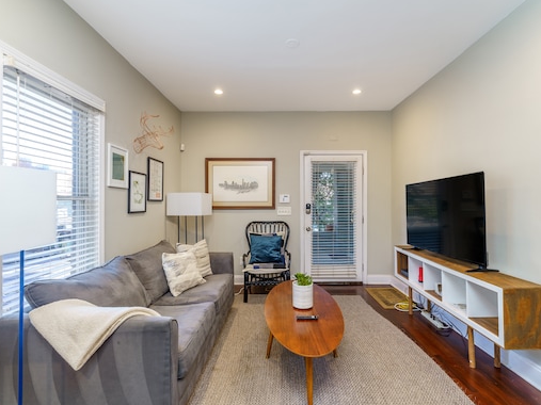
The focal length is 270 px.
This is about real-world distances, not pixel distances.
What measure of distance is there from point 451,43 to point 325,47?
112 cm

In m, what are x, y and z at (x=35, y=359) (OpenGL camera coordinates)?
(-1.21, -0.81, -1.41)

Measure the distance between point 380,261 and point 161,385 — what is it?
360cm

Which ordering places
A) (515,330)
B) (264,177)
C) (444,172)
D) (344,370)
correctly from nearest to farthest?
(515,330) → (344,370) → (444,172) → (264,177)

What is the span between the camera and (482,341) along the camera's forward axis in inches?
90.8

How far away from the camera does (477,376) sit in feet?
6.48

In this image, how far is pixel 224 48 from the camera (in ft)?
7.90

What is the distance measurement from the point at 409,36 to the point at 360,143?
199 cm

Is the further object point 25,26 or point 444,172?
point 444,172

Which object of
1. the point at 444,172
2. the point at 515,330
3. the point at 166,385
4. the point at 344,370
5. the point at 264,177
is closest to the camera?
the point at 166,385

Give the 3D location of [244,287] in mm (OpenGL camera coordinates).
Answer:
(-326, -1090, -3465)

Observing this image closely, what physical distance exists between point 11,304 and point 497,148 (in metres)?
3.56

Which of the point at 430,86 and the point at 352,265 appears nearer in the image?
the point at 430,86

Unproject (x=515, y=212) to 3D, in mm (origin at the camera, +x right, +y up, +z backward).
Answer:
(1842, -74, -1969)

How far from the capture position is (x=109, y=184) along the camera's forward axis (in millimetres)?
2393

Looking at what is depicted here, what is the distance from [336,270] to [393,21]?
10.9ft

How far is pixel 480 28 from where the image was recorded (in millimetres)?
2119

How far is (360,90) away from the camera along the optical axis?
10.9ft

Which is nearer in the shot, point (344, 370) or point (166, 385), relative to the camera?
point (166, 385)

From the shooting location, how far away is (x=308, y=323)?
6.42 ft

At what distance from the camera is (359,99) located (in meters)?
3.65

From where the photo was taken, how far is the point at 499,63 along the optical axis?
2.08 metres

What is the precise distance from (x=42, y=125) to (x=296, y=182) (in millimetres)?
3083
